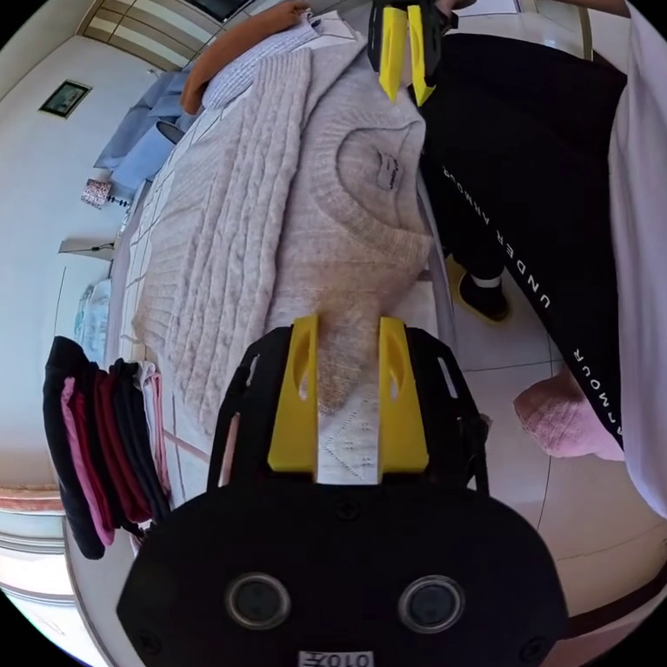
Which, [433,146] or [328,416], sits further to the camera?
[433,146]

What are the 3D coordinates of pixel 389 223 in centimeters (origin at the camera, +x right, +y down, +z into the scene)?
(4.9, -9.7, 19.7)

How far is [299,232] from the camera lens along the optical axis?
0.194 m

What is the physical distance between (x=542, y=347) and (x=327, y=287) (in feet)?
2.214

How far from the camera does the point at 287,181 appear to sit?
0.194 meters

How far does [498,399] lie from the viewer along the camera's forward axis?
0.571 metres

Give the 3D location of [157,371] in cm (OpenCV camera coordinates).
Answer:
(-33.2, 7.5, 39.0)

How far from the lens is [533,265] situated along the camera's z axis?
0.165 metres

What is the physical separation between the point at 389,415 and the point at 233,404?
0.053 meters

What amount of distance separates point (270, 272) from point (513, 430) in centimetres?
73.1

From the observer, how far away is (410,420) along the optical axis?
73mm

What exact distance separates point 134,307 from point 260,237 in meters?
0.674

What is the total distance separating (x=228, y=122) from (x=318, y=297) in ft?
1.497

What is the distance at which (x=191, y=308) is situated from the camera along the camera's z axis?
8.77 inches

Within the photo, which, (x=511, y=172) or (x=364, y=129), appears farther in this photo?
(x=364, y=129)

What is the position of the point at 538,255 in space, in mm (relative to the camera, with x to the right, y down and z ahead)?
(176, -65, 156)

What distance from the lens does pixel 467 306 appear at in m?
0.618

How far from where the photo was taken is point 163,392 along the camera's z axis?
0.364 meters

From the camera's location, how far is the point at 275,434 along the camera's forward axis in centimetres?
7.1

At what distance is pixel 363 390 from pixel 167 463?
42.3 centimetres
